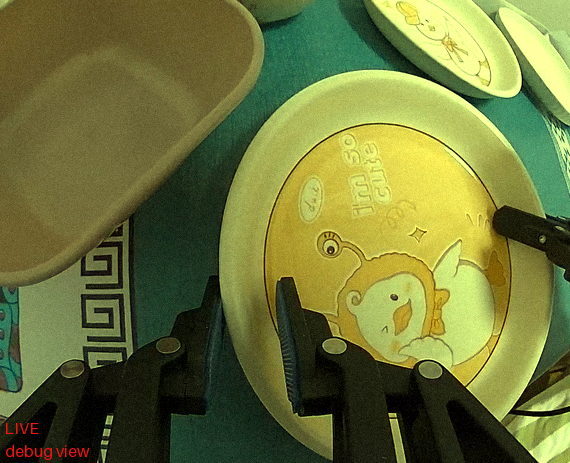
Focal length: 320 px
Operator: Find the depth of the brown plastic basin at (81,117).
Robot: 12.3 centimetres.
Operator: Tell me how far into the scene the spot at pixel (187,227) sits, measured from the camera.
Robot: 12.9 centimetres.
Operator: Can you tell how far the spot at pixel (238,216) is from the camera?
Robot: 10.5 centimetres.
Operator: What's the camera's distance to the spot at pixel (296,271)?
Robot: 12.9 centimetres.
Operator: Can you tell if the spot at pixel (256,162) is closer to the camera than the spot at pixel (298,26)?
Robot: Yep.
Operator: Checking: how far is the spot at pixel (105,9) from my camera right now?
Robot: 11.0 centimetres.
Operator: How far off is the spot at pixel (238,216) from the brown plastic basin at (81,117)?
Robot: 10.1 centimetres.
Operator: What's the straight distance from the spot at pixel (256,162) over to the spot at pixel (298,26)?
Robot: 12.5 centimetres.
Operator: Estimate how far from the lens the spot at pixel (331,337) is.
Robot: 8.4 centimetres.
